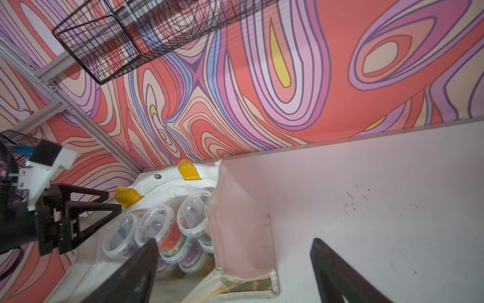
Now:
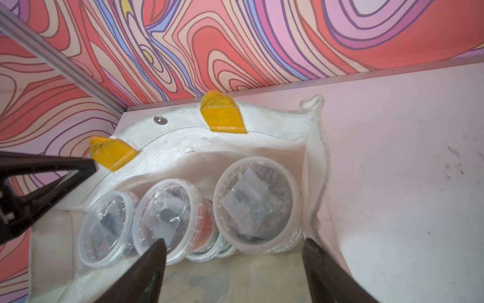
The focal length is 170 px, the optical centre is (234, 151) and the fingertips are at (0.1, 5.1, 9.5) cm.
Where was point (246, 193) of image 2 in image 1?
[195, 208]
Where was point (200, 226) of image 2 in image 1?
[170, 227]
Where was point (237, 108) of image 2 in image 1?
[194, 166]
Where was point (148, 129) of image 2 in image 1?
[150, 182]
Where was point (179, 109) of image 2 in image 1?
[168, 169]
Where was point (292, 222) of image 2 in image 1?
[207, 216]
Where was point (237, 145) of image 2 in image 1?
[199, 188]
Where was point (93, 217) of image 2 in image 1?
[112, 230]
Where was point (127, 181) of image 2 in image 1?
[134, 211]
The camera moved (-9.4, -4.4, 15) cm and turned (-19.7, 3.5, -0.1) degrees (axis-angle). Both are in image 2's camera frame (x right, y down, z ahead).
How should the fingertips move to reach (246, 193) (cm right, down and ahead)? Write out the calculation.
Match in image 1: (195, 208)
Lens distortion: small
Without the rotation = (195, 208) rotated by (19.7, -3.5, 0.1) degrees = (186, 148)
Shift in x = 186 - 246 = -60 px
Pixels from centre = 186 - 234 = -48 px
Depth = (focal length · move right - pixels from centre · move ahead) / shift = (170 · (-9.4) - (-48) · 15) / (-60) = (-1598 - (-720)) / (-60) = -878 / (-60) = 14.6 cm
Right of the camera ≈ 1.1 cm
Down from the camera ≈ 3.4 cm
Offset = (right, down, depth) - fingertips = (1.1, 3.4, 14.6) - (0.1, 5.1, 9.5) = (1.0, -1.7, 5.1) cm
Would closing now pinch that exact spot? no
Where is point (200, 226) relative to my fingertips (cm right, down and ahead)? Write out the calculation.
Match in image 1: (170, 227)
Lens distortion: small
Without the rotation = (170, 227) rotated by (19.7, -3.5, 0.1) degrees = (164, 165)
Shift in y = 165 - 226 = -61 px
Pixels from centre = 165 - 151 = 14 px
Depth = (focal length · move down - pixels from centre · move ahead) / shift = (170 · (-4.4) - 14 · 15) / (-61) = (-748 - 210) / (-61) = -958 / (-61) = 15.7 cm
Right of the camera ≈ -3.1 cm
Down from the camera ≈ 6.5 cm
Offset = (right, down, depth) - fingertips = (-3.1, 6.5, 15.7) - (0.1, 5.1, 9.5) = (-3.2, 1.4, 6.2) cm
Would closing now pinch that exact spot? no
